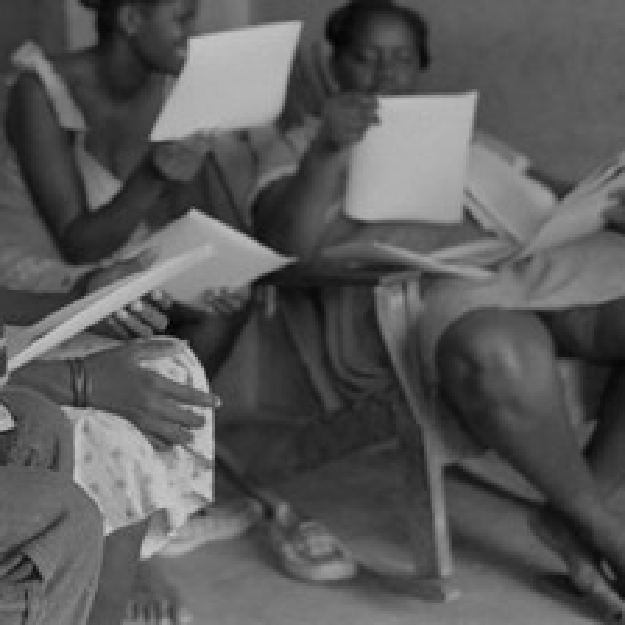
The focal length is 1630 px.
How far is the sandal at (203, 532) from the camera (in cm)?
357.6
